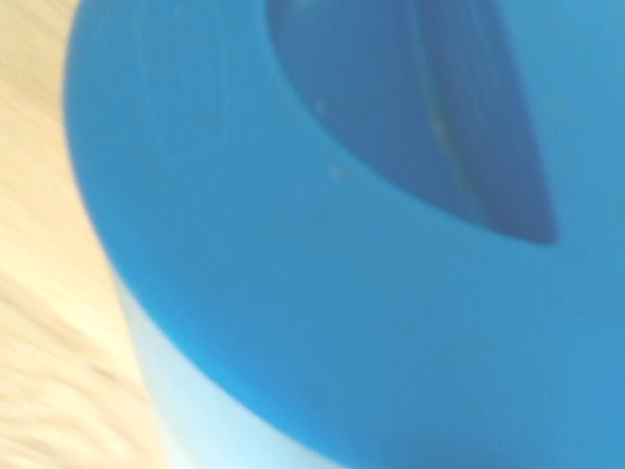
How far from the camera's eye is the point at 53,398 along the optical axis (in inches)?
14.73

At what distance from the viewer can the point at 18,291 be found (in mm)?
369

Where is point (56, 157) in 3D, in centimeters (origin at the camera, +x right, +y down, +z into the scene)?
(-9.2, -2.8, 36.7)

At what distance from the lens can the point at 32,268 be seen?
0.369 meters

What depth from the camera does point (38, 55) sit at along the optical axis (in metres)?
0.363

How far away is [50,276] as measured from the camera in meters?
0.370

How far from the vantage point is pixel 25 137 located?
14.38 inches

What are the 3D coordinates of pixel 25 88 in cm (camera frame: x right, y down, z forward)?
(-10.2, -5.2, 36.4)

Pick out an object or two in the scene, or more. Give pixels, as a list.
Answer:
- blue lid (380, 339)

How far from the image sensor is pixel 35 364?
37.2cm

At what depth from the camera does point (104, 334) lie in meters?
0.374
